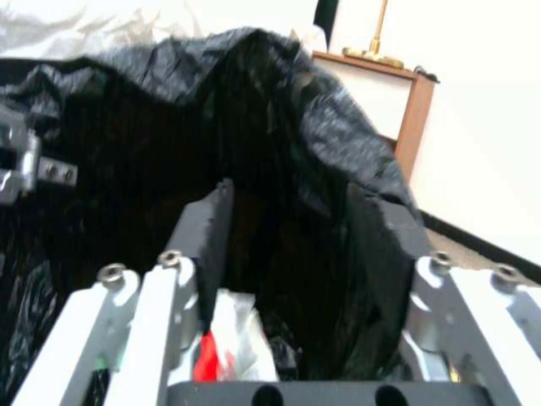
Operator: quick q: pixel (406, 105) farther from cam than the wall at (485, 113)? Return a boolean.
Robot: false
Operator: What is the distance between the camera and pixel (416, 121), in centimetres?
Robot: about 100.0 cm
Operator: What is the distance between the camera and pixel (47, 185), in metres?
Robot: about 0.187 m
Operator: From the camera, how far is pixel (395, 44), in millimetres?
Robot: about 1178 mm
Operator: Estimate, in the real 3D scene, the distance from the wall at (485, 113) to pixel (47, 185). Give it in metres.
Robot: about 1.293 m
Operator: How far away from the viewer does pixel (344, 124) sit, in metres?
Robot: about 0.173 m
